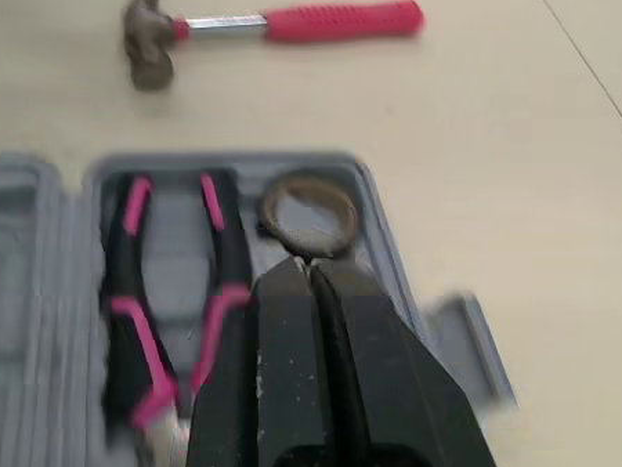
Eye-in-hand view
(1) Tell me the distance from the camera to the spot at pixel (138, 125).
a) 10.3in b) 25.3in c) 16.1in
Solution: a
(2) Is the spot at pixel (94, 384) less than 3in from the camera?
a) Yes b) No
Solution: b
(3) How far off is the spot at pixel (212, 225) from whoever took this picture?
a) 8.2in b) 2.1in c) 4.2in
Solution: a
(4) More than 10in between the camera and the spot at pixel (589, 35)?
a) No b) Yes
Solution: b
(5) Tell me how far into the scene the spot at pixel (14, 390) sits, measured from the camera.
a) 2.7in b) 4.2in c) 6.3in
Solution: c
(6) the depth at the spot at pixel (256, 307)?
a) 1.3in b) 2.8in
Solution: b
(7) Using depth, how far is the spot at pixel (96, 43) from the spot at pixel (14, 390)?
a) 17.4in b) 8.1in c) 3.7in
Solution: b
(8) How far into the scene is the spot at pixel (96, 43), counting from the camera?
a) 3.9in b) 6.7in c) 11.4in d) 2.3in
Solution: c
